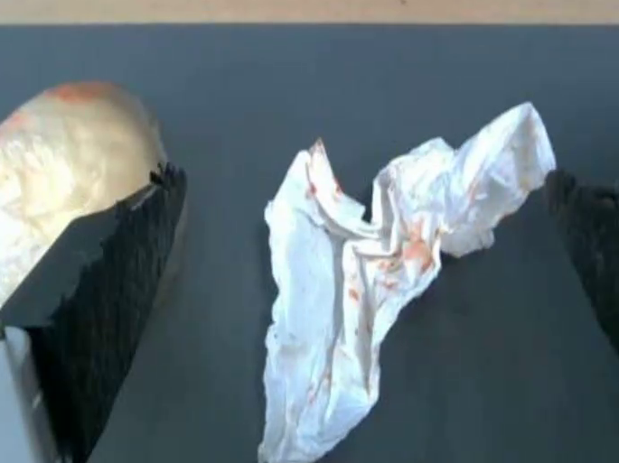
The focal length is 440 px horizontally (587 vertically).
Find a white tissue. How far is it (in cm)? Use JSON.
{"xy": [347, 273], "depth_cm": 16.4}
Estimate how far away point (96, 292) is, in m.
0.082
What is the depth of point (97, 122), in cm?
16.8
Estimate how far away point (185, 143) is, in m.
0.225
